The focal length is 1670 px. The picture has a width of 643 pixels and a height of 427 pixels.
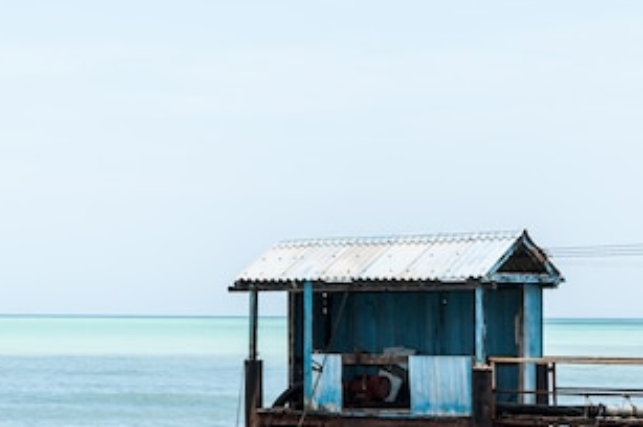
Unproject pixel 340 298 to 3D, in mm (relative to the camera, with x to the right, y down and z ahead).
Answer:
(376, 1691, 33155)

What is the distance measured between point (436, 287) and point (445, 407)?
86.0 inches

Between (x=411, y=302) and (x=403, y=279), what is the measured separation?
70.1 inches

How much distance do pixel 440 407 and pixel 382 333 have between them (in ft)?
9.12

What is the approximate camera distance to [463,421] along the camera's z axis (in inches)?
1188

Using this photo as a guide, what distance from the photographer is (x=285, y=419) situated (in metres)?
32.1

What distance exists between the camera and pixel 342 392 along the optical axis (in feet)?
104

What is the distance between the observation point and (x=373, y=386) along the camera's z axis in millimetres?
31710

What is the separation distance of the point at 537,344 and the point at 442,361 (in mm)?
2282

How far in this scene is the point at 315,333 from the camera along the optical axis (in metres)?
33.3

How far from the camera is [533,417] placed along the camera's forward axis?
30.1 meters

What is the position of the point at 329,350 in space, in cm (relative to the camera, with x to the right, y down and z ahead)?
(17, 274, 3316)

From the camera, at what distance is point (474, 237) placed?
3163cm

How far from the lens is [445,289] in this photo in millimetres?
31151

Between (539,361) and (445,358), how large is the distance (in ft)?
5.70

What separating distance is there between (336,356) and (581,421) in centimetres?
487

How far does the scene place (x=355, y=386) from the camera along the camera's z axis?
31951 millimetres

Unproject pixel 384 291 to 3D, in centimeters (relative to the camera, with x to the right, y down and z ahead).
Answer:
(123, 154, 3258)
